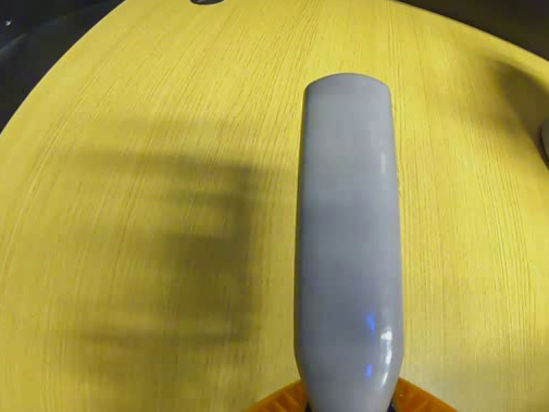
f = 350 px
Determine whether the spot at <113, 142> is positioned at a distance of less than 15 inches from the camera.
Yes.

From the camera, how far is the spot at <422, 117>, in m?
Roughly 0.341 metres.

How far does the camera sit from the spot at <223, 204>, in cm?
Roughly 27.4 centimetres.

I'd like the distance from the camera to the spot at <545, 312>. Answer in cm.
Roughly 24.1 centimetres.

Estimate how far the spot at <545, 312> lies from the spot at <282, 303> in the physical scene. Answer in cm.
Roughly 25.0 centimetres.

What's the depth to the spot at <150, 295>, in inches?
Roughly 9.3 inches.

